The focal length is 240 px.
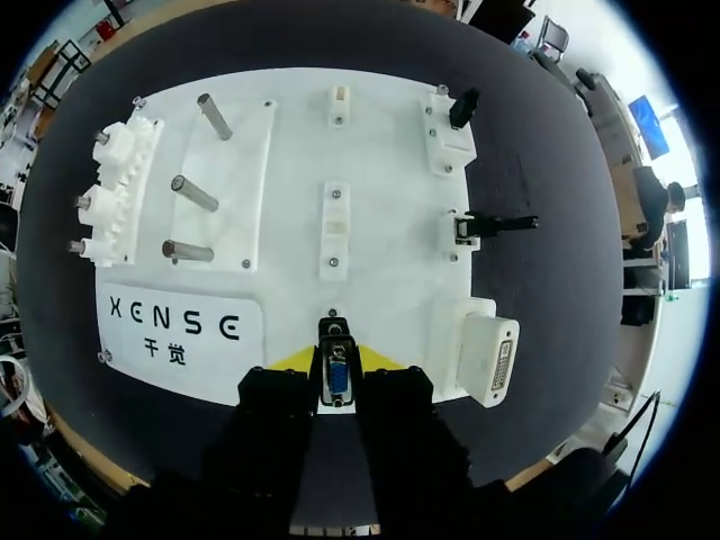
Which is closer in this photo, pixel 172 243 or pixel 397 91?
pixel 172 243

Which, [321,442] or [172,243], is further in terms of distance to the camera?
[321,442]

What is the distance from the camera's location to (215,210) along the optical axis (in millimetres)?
125

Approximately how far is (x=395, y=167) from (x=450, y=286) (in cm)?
8.7

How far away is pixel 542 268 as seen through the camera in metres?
0.170

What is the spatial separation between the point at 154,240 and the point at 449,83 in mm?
283

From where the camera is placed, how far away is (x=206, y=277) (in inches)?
5.05

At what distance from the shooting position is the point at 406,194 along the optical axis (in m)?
0.146

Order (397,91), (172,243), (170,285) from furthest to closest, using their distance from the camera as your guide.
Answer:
(397,91)
(170,285)
(172,243)

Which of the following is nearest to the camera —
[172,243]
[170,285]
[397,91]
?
[172,243]

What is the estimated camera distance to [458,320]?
11.7 centimetres

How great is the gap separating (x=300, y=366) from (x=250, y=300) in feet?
0.203

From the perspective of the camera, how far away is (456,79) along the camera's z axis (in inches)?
6.61

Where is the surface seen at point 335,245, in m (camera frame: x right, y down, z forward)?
(-0.006, -0.010, 0.136)

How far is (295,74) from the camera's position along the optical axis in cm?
14.1

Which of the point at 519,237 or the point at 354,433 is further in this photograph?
the point at 519,237

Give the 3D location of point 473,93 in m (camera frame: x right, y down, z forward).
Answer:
(0.074, -0.099, 0.099)

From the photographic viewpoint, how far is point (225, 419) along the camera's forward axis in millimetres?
130

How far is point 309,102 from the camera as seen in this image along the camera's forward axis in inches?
5.56

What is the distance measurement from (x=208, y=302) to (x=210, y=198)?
2.43 inches

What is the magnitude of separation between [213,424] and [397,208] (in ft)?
0.679

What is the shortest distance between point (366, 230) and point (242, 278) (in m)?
0.080

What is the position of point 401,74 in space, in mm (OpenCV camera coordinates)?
(48, -169, 160)
